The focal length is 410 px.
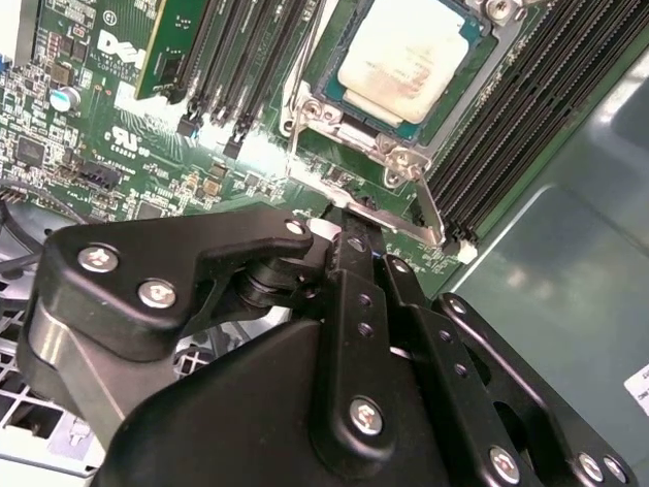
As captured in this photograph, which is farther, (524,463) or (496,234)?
(496,234)

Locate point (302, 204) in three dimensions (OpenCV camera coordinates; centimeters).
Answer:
(-1.1, -2.0, 20.7)

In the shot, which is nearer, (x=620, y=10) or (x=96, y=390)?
(x=96, y=390)

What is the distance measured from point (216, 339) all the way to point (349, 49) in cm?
14.0

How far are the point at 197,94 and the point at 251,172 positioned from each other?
42 mm

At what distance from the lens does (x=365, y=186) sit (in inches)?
7.97

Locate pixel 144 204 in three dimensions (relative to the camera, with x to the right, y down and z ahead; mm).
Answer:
(-90, -19, 205)

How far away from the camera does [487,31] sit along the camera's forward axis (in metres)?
0.161

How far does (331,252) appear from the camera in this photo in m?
0.120

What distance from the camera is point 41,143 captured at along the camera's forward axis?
186 mm

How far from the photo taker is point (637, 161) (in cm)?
15.9

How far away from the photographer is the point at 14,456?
0.601 ft

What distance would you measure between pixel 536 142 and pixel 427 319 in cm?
13.5

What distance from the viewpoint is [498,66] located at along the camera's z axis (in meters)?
0.172

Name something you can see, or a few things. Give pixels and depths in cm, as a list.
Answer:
- silver locking lever (392, 224): 15.4 cm
- cpu cover (401, 55): 16.3 cm

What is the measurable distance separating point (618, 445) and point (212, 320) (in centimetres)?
12.9

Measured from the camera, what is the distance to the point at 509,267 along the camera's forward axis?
0.655 ft

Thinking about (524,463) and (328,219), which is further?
(328,219)
